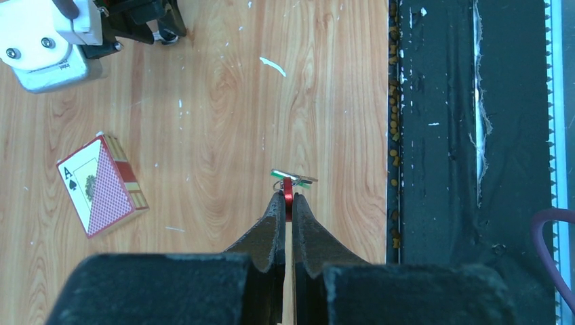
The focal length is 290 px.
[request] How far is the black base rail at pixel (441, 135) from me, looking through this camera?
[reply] That's 25.9 cm.
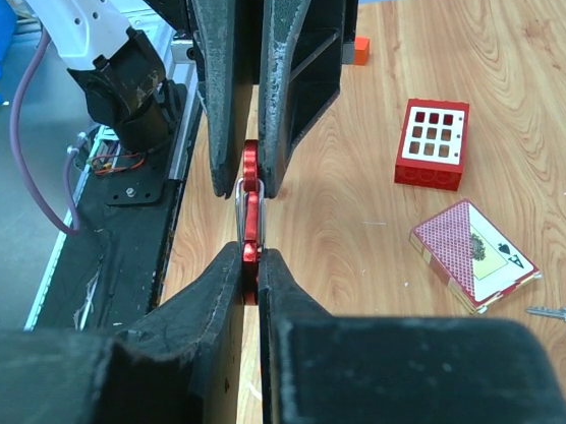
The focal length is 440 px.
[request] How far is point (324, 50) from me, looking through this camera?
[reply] That's 17.0 cm.
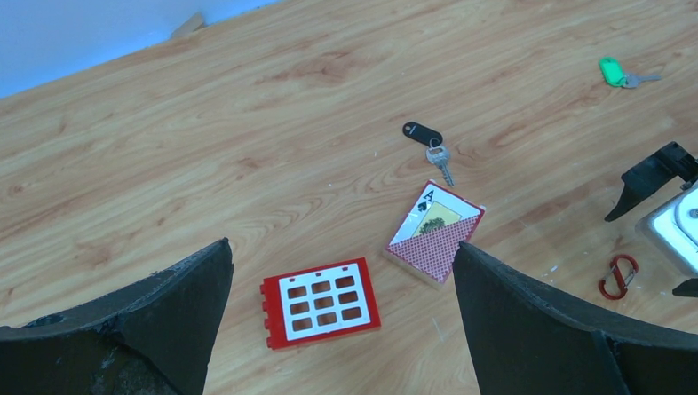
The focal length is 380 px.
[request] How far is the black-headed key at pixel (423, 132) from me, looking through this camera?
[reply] That's 44.8 cm.
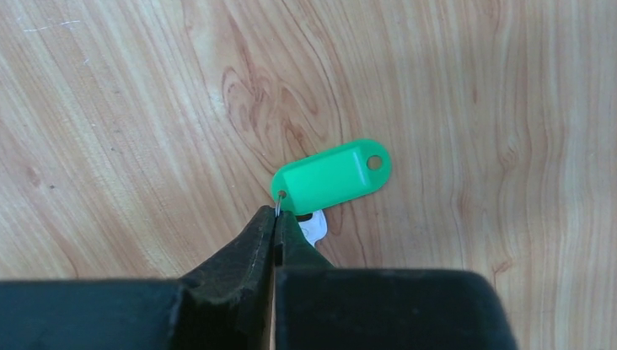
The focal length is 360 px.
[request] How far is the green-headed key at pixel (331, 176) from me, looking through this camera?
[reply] That's 14.4 cm.
